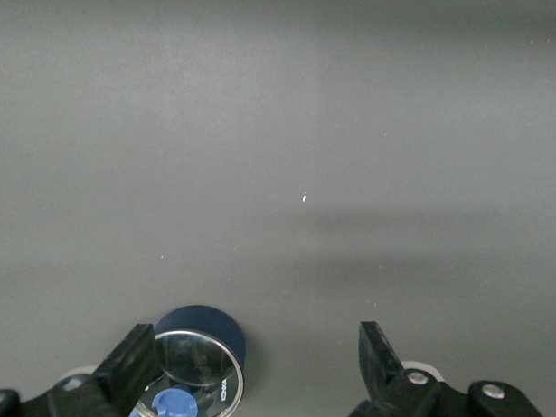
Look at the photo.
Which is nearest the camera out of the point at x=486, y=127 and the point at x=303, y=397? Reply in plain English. The point at x=486, y=127 is the nearer one.
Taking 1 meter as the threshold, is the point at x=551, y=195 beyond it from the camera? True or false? false
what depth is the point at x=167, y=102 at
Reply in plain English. The camera is 0.499 meters from the point at x=167, y=102.
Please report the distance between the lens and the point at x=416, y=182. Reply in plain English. Maybe 0.523 meters.
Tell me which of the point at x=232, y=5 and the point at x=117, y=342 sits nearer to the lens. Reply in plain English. the point at x=232, y=5
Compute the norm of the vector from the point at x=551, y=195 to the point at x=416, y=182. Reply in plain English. Best guess: 0.210 meters.
